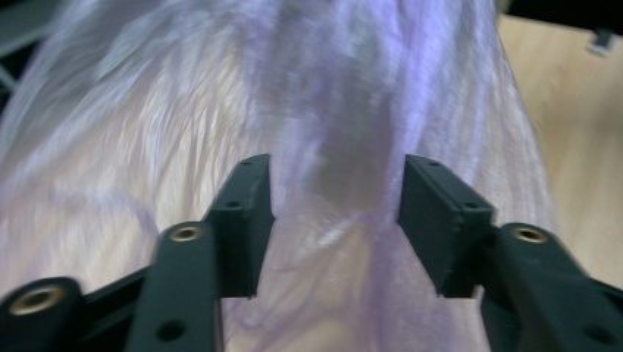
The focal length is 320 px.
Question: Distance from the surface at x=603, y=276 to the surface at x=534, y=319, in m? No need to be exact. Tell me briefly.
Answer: As the crow flies, the surface at x=534, y=319 to the surface at x=603, y=276 is 0.28 m.

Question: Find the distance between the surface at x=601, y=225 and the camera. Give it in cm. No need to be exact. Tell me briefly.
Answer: The distance from the camera to the surface at x=601, y=225 is 27 cm.

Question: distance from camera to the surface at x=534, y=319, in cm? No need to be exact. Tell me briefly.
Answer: Measured from the camera, the surface at x=534, y=319 is 5 cm away.

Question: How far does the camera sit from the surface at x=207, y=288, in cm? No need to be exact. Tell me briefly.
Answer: Relative to the camera, the surface at x=207, y=288 sits at a depth of 6 cm.

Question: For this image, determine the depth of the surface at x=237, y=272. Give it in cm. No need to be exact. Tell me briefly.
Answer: The surface at x=237, y=272 appears at a camera distance of 8 cm.

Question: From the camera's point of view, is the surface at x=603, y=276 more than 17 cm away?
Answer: yes

